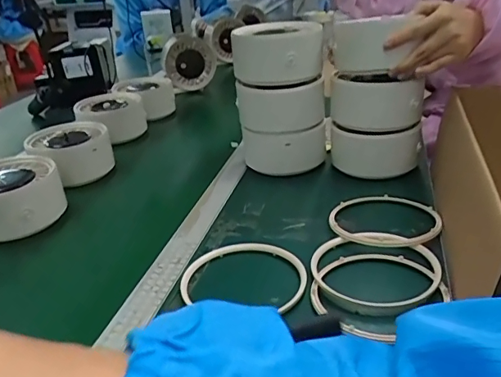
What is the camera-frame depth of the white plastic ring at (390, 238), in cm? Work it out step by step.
Edges: (328, 221), (442, 221)
True span across the line of sight ≈ 14.5 cm
Span in pixels = 442 − 328 = 114 px
Focal length ≈ 480 px
Depth = focal length × true span ÷ span in pixels = 480 × 14.5 ÷ 114 = 61.1 cm
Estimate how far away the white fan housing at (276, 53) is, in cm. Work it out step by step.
Edges: (232, 52), (322, 52)
True span across the line of sight ≈ 14.1 cm
Span in pixels = 322 − 232 = 90 px
Depth = focal length × true span ÷ span in pixels = 480 × 14.1 ÷ 90 = 75.2 cm
